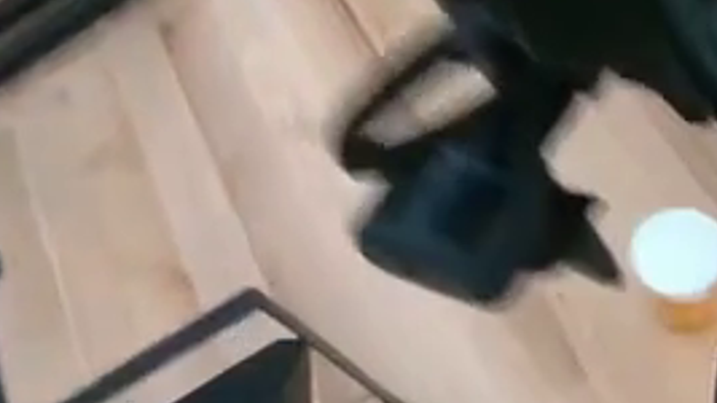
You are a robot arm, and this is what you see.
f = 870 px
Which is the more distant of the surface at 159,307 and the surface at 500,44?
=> surface at 159,307
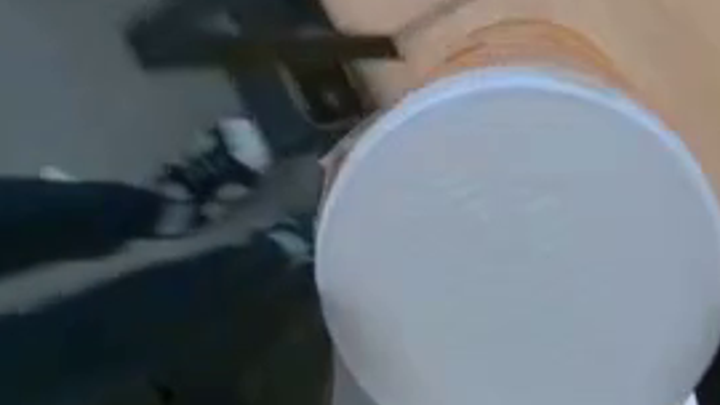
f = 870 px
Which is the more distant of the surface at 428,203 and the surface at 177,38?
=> surface at 177,38
